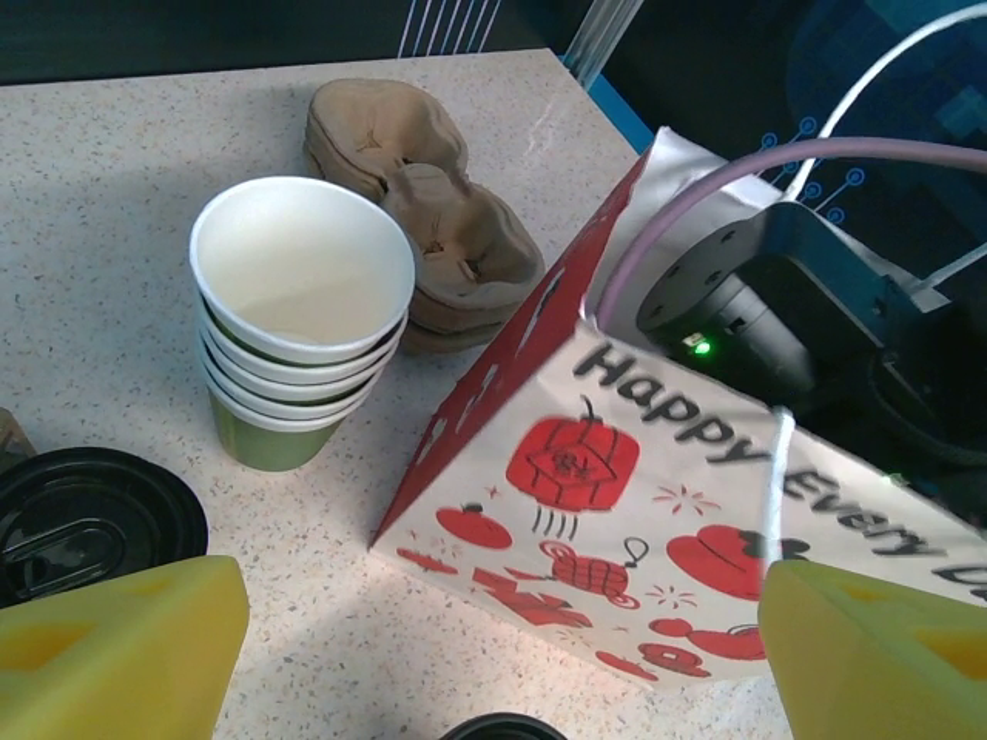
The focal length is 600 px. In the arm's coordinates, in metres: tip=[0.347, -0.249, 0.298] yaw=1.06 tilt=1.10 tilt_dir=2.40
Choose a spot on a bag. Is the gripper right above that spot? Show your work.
Bag: at (583, 486)
Where the gripper would land: (283, 707)
Offset right in the image ≈ 0.077 m
Offset up in the image ≈ 0.066 m
Image right, in the arm's axes = (cos(yaw), sin(yaw)) = (cos(1.06), sin(1.06)) = (0.489, 0.872)
Image up, in the arm's axes = (-sin(yaw), cos(yaw)) = (-0.872, 0.489)
Move = offset right · image right + offset up · image up = 0.077 · (0.489, 0.872) + 0.066 · (-0.872, 0.489) = (-0.020, 0.099) m
Target = tip + move = (0.347, -0.249) + (-0.020, 0.099) = (0.327, -0.150) m
Distance to move = √((-0.020)² + 0.099²) = 0.101 m
Lined up (within 0.02 m)? 0.101 ≥ 0.02, so no
